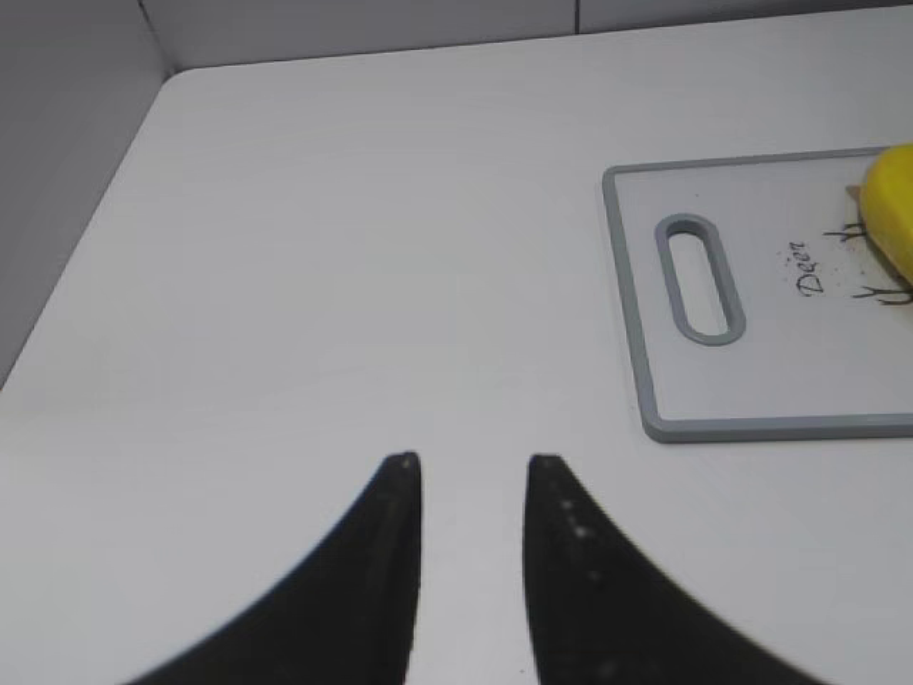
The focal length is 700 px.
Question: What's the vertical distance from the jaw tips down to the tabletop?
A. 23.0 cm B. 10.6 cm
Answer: A

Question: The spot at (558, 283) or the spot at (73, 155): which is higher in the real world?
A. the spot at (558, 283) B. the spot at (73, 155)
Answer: B

